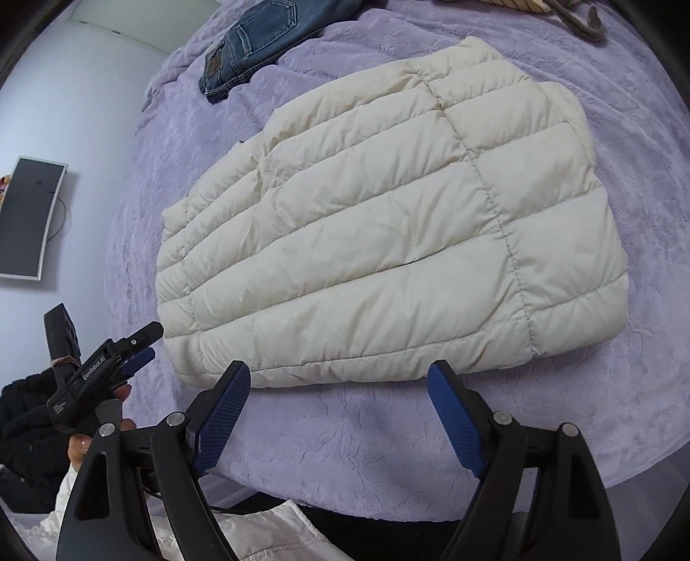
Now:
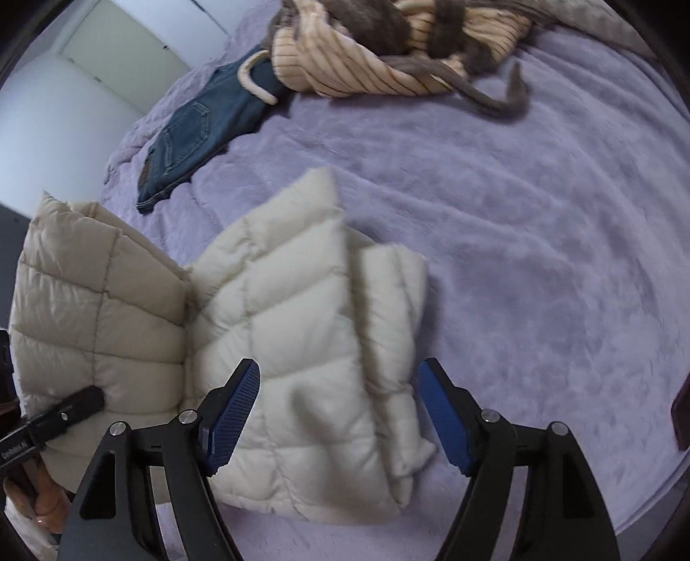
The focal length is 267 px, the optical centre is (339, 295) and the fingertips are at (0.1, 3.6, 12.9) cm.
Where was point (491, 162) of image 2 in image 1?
[591, 66]
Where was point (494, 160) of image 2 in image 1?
[593, 66]
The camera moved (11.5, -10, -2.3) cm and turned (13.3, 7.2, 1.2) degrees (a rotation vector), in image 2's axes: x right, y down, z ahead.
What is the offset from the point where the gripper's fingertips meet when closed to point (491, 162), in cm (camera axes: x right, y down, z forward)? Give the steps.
Same point in image 1: (591, 66)
Lens distortion: too large to triangulate
Depth by eye: about 20.5 cm
Right of the camera: about 14.9 cm
Down from the camera: about -13.0 cm
Offset = (right, down, depth) - fingertips = (14.9, -13.0, 20.5) - (0.1, 3.6, 12.9) = (14.8, -16.6, 7.6) cm
Would the fingertips close on that exact spot? no
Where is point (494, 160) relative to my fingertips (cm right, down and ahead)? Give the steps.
Same point in image 1: (593, 66)
Lens distortion: too large to triangulate
Depth by eye: about 20.4 cm
Right of the camera: about 15.3 cm
Down from the camera: about -13.2 cm
Offset = (right, down, depth) - fingertips = (15.3, -13.2, 20.4) - (0.1, 3.6, 12.9) = (15.2, -16.8, 7.5) cm
Would the fingertips close on that exact spot? no
